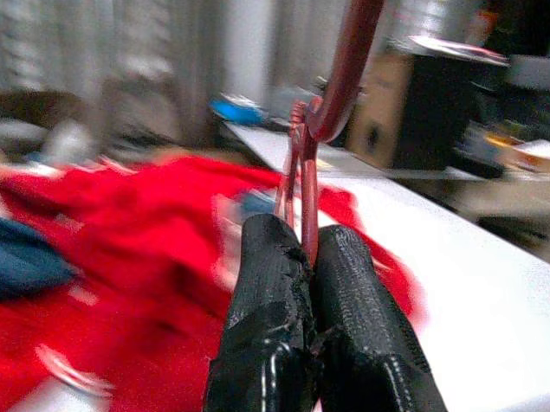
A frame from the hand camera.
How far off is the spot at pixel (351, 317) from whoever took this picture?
Around 0.061 m.
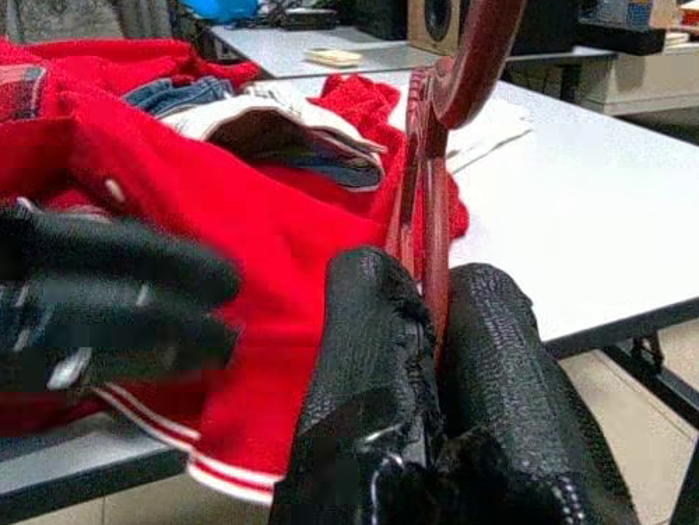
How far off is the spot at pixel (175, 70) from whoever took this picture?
Around 0.530 m.
